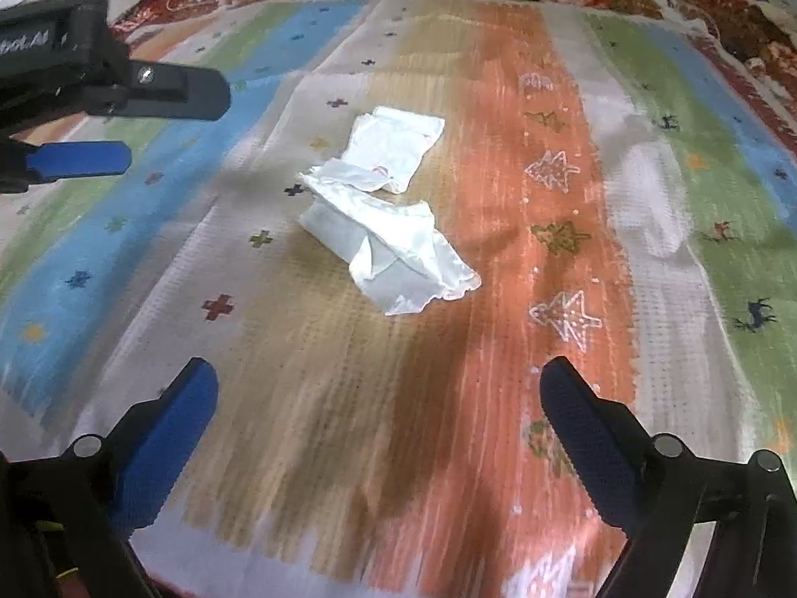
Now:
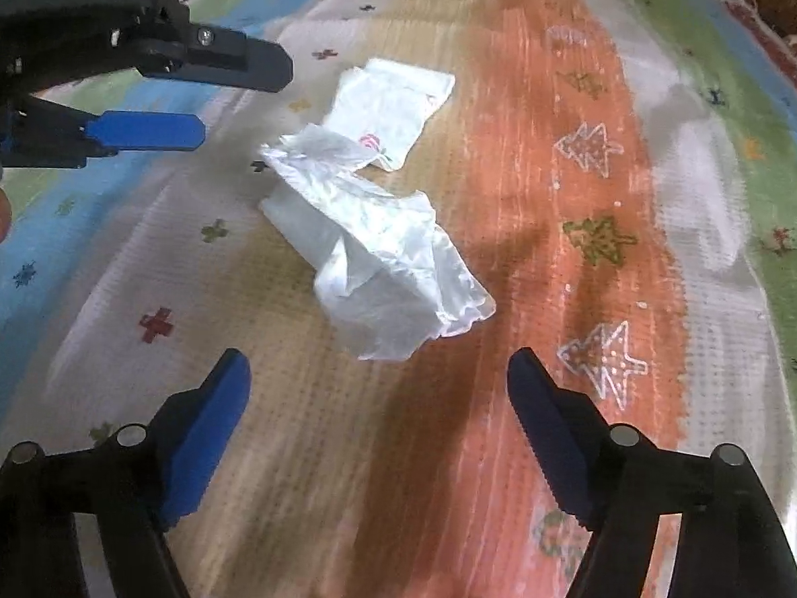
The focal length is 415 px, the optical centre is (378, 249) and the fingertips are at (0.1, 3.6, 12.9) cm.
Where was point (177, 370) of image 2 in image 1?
[239, 337]
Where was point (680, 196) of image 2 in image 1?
[627, 202]
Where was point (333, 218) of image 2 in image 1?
[360, 222]
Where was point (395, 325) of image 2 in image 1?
[409, 295]
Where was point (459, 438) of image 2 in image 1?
[461, 367]
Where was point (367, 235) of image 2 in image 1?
[386, 234]
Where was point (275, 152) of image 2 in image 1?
[310, 179]
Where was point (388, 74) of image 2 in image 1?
[392, 119]
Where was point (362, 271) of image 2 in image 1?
[382, 262]
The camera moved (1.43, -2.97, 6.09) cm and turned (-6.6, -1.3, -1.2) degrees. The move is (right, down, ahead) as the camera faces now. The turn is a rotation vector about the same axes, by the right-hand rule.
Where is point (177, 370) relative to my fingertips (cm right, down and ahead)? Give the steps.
Match in image 1: (239, 337)
Lens distortion: too large to triangulate
Estimated depth ≈ 15.4 cm
Right of the camera ≈ -8.4 cm
Down from the camera ≈ 5.1 cm
From the fingertips = (right, down, depth) - fingertips = (-8.4, 5.1, 15.4) - (0.1, 3.6, 12.9) = (-8.5, 1.5, 2.5) cm
Between the fingers? no
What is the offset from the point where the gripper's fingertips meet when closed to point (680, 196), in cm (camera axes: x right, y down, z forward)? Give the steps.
Match in image 1: (627, 202)
Lens distortion: too large to triangulate
Estimated depth ≈ 19.1 cm
Right of the camera ≈ 17.4 cm
Down from the camera ≈ -3.1 cm
From the fingertips = (right, down, depth) - fingertips = (17.4, -3.1, 19.1) - (0.1, 3.6, 12.9) = (17.3, -6.7, 6.2) cm
Between the fingers? no
